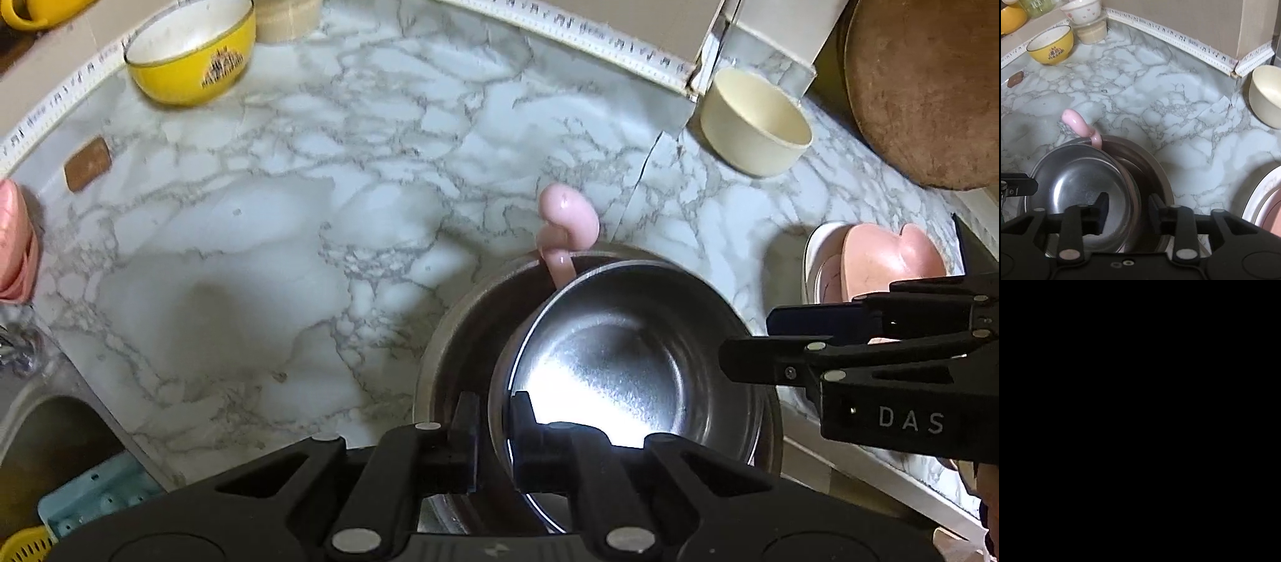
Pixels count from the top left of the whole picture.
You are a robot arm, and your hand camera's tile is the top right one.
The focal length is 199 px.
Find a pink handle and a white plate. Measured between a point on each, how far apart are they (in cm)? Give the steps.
Pink handle: pixel (1079, 124), depth: about 18.6 cm
White plate: pixel (1261, 194), depth: about 19.5 cm
Difference in the image plane: about 21.9 cm
Depth difference = 19.5 - 18.6 = 0.9 cm
Total distance = sqrt(difference in the image plane^2 + depth difference^2) = sqrt(21.9^2 + 0.9^2) = 21.9 cm
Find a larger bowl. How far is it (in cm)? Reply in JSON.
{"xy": [1154, 172], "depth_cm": 19.1}
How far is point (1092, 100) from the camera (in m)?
0.366
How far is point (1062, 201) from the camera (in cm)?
19.5
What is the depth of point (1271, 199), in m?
0.193
